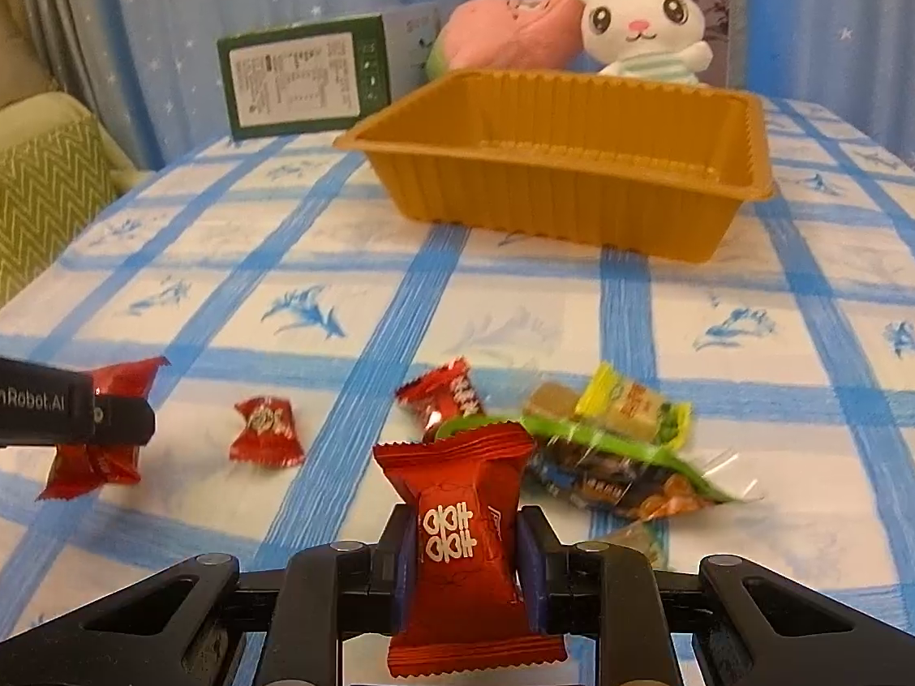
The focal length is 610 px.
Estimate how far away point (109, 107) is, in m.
1.219
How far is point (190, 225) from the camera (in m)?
0.456
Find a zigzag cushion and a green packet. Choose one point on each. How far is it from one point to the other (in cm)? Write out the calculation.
Zigzag cushion: pixel (15, 207), depth ~ 92.4 cm
Green packet: pixel (587, 464), depth ~ 20.0 cm
Offset across the image ~ 100.1 cm
Depth offset = 92.4 - 20.0 = 72.4 cm
Total distance = sqrt(offset across the image**2 + depth offset**2) = sqrt(100.1**2 + 72.4**2) = 123.5 cm
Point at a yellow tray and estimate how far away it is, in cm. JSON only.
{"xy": [610, 145], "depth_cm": 48.1}
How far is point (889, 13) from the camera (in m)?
0.552
